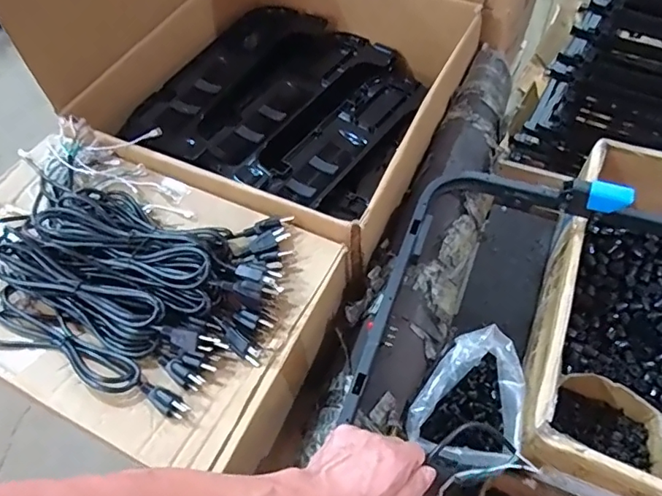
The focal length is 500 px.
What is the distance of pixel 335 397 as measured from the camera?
0.621 m

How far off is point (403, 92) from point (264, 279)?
597 mm

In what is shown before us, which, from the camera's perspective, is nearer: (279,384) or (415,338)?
(279,384)

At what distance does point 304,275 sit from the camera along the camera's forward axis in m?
0.658

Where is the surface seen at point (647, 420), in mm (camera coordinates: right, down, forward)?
(443, 242, 697)

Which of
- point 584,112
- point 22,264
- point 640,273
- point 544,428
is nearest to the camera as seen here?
point 544,428

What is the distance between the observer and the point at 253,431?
564mm

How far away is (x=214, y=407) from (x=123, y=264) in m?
0.220

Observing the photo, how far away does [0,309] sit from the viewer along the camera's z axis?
648 mm

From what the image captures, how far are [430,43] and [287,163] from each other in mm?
394

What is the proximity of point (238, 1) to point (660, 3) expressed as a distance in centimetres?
112.1

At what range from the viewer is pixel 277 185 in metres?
0.884

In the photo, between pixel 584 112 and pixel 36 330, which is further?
pixel 584 112

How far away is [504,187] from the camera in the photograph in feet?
2.418

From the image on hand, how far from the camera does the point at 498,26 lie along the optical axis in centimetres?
96.2

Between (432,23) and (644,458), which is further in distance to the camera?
(432,23)

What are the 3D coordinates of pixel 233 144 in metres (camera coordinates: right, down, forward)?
(-0.181, -0.193, 0.921)

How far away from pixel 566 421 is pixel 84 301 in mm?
694

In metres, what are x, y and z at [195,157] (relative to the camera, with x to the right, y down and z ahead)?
(-0.233, -0.157, 0.858)

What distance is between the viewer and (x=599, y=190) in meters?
0.688

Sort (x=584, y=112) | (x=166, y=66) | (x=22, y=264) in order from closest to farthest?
(x=22, y=264) < (x=166, y=66) < (x=584, y=112)

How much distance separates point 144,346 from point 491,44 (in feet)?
2.789

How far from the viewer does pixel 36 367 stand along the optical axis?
1.965 feet
